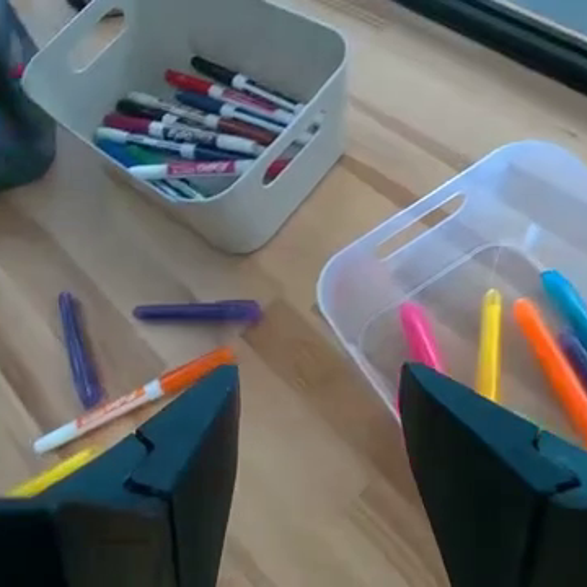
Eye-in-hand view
Suppose the camera faces due south. Is the yellow marker at [488, 366] on the east or west side of the purple marker at [227, 310]?
1) west
2) east
1
Suppose a half-photo thumbnail must exclude the orange marker at [82, 424]. Which half, left or right, should it show?
1) left
2) right
2
Excluding the object nearer the right edge of the view, which one remains, the purple marker at [227, 310] or the yellow marker at [488, 366]?
1) the yellow marker
2) the purple marker
2
